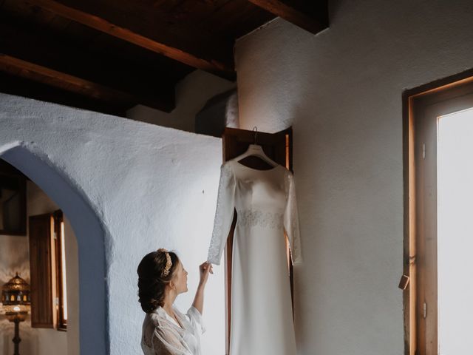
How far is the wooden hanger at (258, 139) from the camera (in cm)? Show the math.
Edges: (237, 146), (282, 151)
Actual size ≈ 28.6 cm
Apparent size = √((282 − 237)² + (151 − 146)²) = 45 px
Focal length ≈ 460 px
Distance from the camera = focal length × actual size ÷ apparent size = 460 × 28.6 ÷ 45 = 292.4 cm
